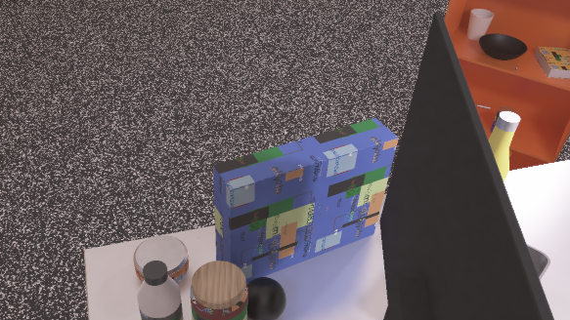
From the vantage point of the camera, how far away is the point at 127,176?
7.927 ft

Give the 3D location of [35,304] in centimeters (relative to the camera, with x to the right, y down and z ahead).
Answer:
(-89.3, 52.0, 184.6)

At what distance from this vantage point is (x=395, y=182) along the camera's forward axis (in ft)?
2.274

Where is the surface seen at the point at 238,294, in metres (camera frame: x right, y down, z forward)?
(-0.058, 0.165, 0.645)

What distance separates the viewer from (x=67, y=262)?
2003 mm

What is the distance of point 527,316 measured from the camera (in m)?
0.297

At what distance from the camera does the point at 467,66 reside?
2421mm

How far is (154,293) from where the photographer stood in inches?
25.51

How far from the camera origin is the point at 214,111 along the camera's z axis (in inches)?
112.68

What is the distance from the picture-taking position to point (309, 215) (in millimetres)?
806

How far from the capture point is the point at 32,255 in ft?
6.630

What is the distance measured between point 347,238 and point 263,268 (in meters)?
0.159

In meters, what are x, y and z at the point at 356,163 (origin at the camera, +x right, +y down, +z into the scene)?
(0.104, 0.006, 0.787)
